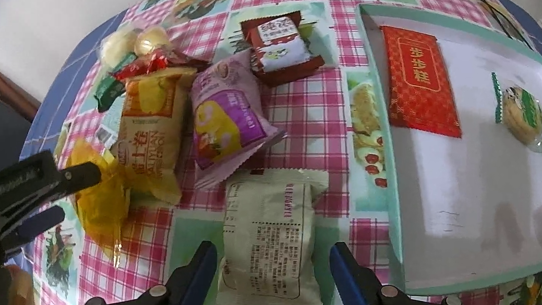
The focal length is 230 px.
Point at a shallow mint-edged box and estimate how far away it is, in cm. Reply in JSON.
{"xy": [372, 10], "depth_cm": 15.8}
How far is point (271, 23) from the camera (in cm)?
17.6
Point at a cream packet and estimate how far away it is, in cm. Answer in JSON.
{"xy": [265, 273], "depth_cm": 10.7}
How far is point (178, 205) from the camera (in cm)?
16.4
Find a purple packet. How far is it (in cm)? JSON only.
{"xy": [232, 128], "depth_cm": 13.2}
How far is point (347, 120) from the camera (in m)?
0.157
